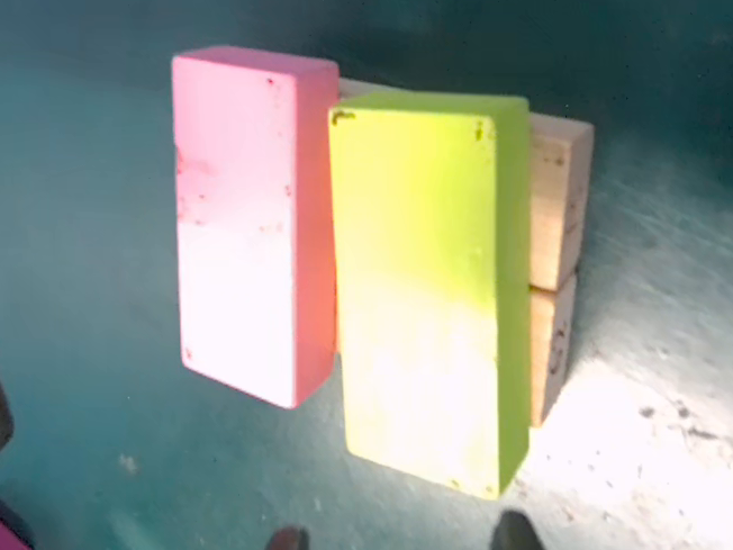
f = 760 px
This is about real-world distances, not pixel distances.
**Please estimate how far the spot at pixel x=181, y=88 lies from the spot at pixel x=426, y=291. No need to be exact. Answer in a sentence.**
That's roughly 6 cm.

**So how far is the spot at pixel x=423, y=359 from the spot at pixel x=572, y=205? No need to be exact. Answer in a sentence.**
My estimate is 3 cm.

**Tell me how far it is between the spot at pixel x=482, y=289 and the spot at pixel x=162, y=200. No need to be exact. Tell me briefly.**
~10 cm

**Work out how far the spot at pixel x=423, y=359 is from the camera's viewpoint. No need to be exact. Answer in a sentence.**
I'd say 13 cm.

